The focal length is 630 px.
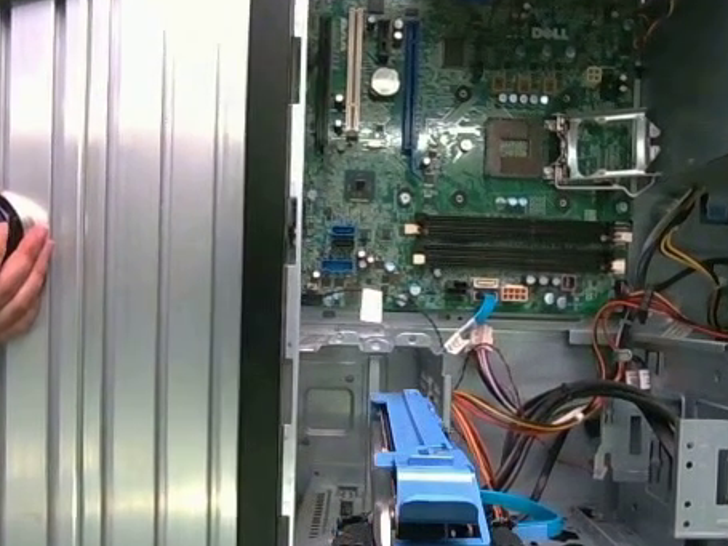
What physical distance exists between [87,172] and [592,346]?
0.39m

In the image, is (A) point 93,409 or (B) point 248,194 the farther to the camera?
(A) point 93,409

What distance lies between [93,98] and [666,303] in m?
0.43

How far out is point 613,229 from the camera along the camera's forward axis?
44.2cm

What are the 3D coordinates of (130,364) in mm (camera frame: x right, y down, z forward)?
(-172, 68, 465)

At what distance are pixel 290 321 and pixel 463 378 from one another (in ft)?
0.65

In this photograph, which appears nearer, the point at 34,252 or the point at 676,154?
the point at 676,154

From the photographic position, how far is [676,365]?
0.38 m

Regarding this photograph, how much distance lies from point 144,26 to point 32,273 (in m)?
0.20

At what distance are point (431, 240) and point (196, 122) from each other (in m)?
0.19

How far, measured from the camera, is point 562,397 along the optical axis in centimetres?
40.7

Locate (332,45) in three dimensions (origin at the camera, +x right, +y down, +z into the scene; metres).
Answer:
(-0.022, -0.158, 0.456)

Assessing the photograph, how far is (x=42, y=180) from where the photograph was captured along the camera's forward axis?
471mm

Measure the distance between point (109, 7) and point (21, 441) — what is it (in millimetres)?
324

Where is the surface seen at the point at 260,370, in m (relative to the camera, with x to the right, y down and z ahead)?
(-0.048, 0.046, 0.293)

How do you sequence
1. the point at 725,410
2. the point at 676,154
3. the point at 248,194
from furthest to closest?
1. the point at 676,154
2. the point at 725,410
3. the point at 248,194

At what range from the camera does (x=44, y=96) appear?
0.47 metres

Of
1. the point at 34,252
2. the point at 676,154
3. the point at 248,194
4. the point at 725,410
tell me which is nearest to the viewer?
the point at 248,194

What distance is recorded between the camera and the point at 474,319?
15.82 inches

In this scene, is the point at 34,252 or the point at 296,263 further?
the point at 34,252

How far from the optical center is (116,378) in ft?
1.52

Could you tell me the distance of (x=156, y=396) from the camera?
18.27 inches

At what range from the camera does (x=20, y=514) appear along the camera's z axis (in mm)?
458
